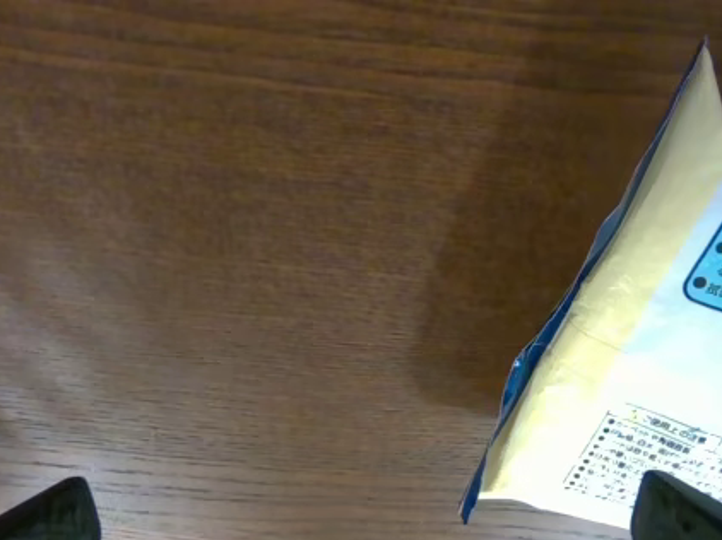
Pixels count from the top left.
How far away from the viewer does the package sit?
Approximately 5.7 in

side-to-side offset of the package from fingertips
3.6 in right

